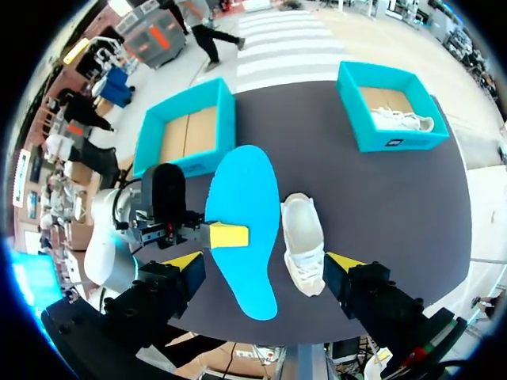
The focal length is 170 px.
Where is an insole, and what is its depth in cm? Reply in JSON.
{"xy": [242, 214], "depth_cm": 17.8}
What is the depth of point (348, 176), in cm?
46.2
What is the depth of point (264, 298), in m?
0.20
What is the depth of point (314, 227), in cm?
37.8
